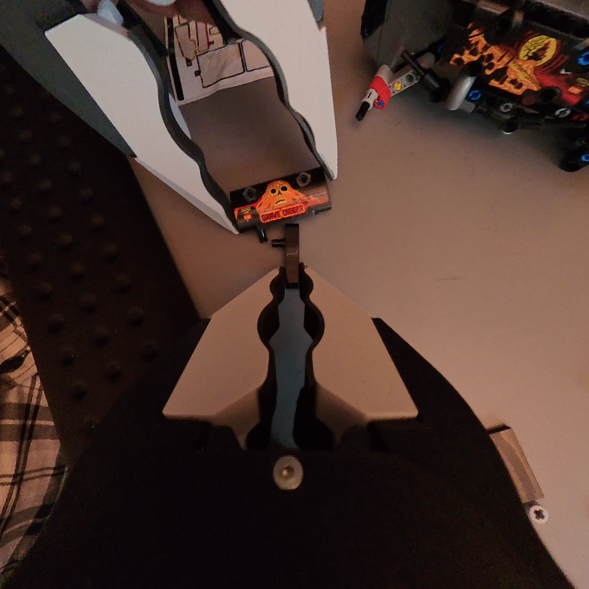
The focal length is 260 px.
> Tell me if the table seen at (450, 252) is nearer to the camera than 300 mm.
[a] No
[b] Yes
b
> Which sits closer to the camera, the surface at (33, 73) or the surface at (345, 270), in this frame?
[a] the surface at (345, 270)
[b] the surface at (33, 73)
b
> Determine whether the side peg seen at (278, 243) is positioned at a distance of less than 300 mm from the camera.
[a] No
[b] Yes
b
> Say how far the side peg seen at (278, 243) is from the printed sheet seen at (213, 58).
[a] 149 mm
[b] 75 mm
a
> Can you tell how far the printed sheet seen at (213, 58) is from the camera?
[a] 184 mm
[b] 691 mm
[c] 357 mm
a
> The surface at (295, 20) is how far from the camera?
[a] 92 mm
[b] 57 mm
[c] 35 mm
a
